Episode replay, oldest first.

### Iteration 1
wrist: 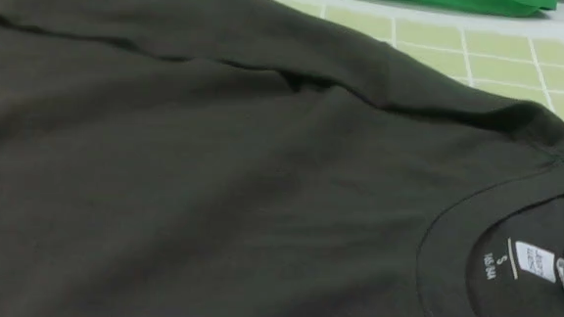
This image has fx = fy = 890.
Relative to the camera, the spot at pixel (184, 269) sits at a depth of 36cm.
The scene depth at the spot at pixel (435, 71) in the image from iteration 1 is 52cm.

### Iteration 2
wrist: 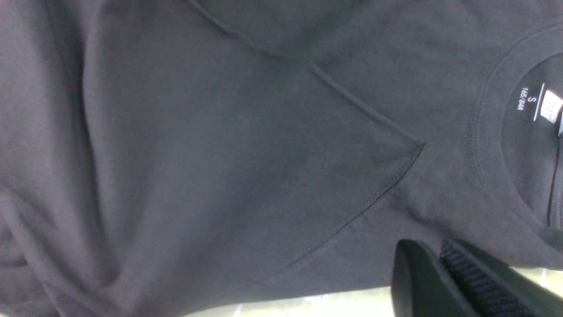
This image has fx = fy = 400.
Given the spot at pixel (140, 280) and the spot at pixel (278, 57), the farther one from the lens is the spot at pixel (278, 57).
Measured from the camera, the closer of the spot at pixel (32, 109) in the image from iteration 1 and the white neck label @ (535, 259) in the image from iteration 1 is the white neck label @ (535, 259) in the image from iteration 1.

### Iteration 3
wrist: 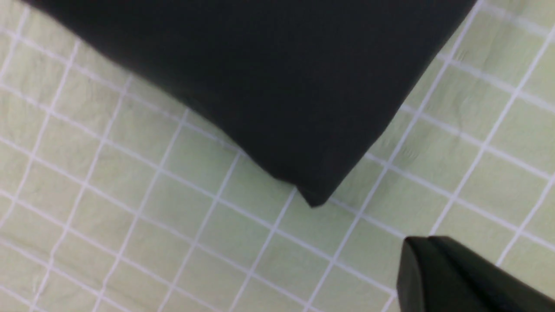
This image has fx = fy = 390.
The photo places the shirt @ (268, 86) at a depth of 27cm.
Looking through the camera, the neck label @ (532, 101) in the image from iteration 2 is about 30cm away.
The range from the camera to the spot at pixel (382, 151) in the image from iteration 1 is 45cm.
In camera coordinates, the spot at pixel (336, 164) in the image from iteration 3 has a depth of 27cm.
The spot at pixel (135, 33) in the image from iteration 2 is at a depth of 25cm.
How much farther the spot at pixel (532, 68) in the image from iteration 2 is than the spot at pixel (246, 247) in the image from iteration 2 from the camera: 6cm.
